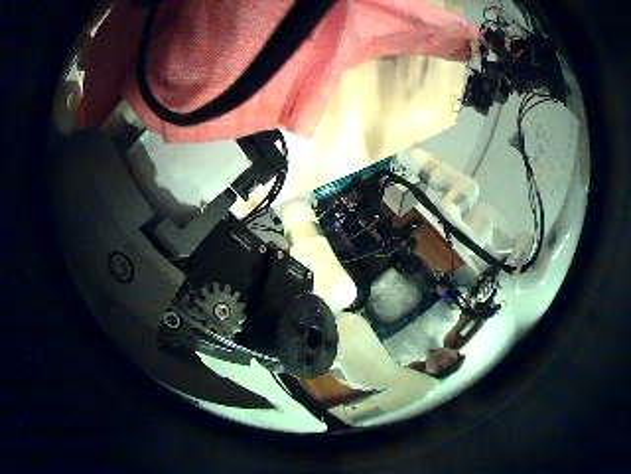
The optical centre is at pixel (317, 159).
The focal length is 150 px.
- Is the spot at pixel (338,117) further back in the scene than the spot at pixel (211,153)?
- Yes.
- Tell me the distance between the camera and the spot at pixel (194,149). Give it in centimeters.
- Around 22.6 centimetres.
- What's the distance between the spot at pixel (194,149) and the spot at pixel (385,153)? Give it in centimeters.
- Around 48.8 centimetres.
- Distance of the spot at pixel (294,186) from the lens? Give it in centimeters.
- Around 36.9 centimetres.
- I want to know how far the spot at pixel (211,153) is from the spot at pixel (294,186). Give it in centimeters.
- Around 20.5 centimetres.
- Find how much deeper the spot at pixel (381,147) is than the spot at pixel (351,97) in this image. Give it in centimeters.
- Around 11.7 centimetres.
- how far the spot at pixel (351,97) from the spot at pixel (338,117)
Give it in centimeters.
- Around 5.2 centimetres.
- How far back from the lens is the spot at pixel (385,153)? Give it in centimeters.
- Around 43.9 centimetres.
